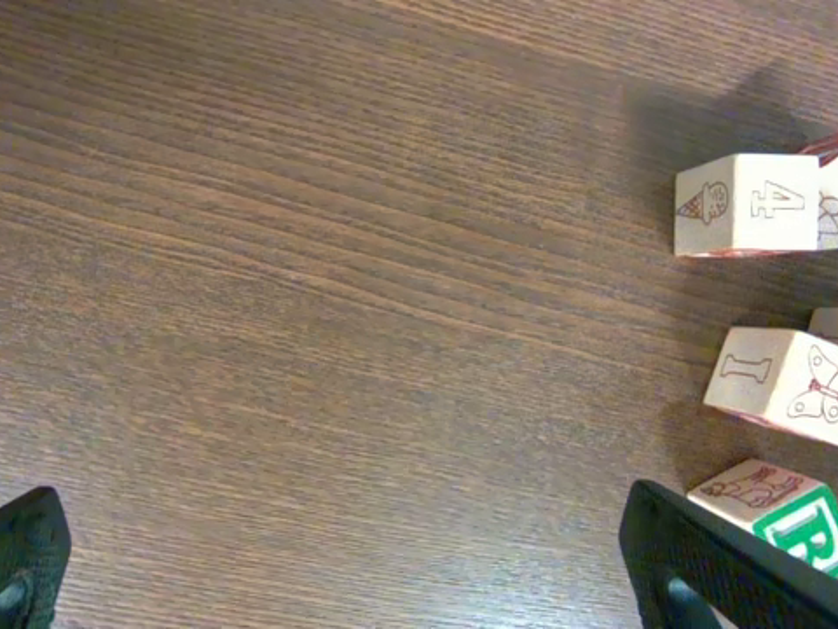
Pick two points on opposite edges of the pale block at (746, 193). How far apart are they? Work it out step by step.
Real span ≈ 3.2 cm
Opposite edges: (746, 154), (746, 255)
Apparent span = 255 − 154 = 101 px
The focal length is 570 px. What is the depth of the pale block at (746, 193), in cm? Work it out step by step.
Distance = focal length × real span / apparent span = 570 × 3.2 / 101 = 18.1 cm
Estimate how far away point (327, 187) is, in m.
0.198
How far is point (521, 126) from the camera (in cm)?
20.4
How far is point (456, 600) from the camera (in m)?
0.204
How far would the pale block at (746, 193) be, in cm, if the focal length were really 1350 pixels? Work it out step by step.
Distance = focal length × real span / apparent span = 1350 × 3.2 / 101 = 42.8 cm
